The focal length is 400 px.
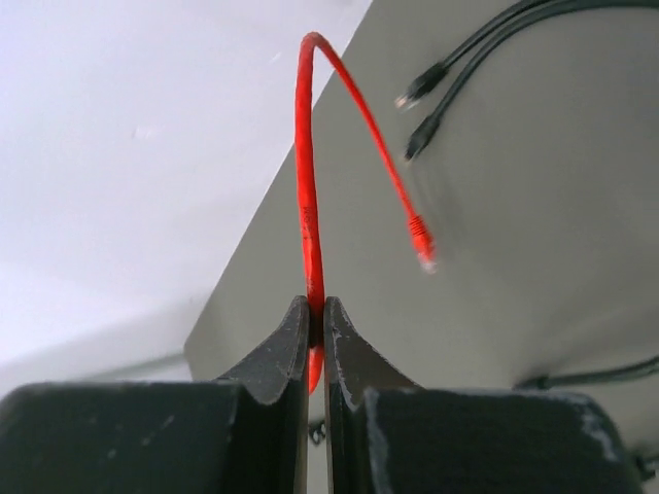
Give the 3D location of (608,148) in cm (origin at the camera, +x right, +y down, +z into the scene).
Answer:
(15.1, -5.5, 21.6)

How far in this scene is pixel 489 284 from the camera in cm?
28.4

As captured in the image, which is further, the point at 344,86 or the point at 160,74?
the point at 344,86

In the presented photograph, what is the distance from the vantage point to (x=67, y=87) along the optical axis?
1.017ft

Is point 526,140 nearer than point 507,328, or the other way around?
point 526,140

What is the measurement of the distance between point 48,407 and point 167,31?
1.109ft

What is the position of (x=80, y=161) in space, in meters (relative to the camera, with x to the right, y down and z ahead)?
(-0.236, -0.085, 0.379)

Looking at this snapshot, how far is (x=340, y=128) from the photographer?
0.397 meters

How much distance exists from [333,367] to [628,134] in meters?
0.215

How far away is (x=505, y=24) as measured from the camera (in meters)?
0.252

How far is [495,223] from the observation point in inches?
10.83

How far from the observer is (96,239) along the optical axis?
49.7 cm

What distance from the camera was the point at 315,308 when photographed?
129 millimetres

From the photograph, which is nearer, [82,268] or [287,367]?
[287,367]

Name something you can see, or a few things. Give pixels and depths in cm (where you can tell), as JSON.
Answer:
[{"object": "red plug", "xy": [420, 239], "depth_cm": 32.5}, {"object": "thin red cable", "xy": [306, 205]}]

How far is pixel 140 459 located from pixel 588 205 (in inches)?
10.16

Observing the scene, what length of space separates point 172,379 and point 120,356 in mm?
146

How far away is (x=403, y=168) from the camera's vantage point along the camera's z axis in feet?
1.108
